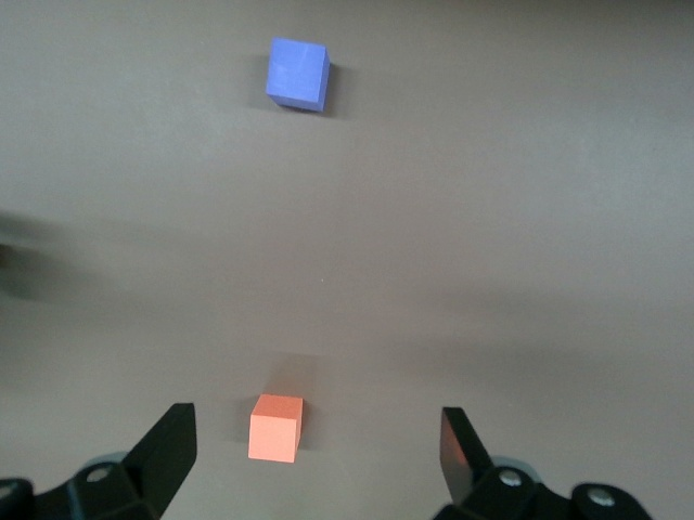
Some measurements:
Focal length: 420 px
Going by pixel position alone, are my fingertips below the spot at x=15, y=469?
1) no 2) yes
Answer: 1) no
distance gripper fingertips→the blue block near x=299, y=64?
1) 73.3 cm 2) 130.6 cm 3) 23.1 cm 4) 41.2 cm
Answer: 4) 41.2 cm
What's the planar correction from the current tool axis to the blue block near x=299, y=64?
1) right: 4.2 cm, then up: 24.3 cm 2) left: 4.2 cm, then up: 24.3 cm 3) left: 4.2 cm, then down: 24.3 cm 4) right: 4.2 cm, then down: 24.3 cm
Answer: 2) left: 4.2 cm, then up: 24.3 cm
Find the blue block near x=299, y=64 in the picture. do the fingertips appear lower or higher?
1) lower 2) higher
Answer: 1) lower
